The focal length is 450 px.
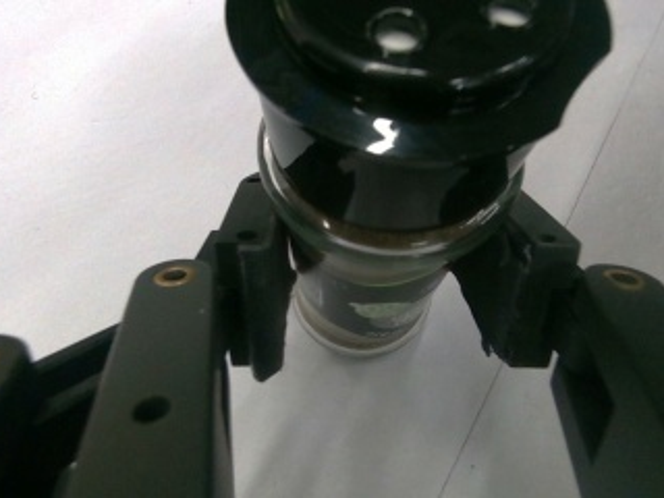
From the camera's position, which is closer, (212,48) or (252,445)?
(252,445)

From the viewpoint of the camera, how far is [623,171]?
0.162m

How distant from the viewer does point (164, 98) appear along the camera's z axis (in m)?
0.175

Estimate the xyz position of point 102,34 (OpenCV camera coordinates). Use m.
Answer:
(-0.095, -0.089, 0.189)

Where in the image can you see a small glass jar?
(376, 266)

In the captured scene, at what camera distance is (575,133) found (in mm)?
170

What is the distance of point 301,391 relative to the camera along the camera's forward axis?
13.0cm

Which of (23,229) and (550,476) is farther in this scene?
(23,229)

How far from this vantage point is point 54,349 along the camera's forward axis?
135 millimetres

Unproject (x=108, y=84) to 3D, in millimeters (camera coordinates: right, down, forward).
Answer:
(-87, -64, 177)

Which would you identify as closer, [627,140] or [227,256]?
[227,256]

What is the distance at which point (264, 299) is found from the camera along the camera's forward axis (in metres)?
0.062

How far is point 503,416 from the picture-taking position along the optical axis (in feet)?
0.418

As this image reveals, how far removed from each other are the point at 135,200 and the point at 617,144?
0.584ft

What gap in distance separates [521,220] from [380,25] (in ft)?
0.127

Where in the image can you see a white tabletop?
(38, 133)

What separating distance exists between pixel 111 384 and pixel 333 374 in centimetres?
9.9

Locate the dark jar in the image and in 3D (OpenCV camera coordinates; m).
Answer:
(393, 239), at (0.008, -0.001, 0.056)

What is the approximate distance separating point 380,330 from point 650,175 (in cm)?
13.2

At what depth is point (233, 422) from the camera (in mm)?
127
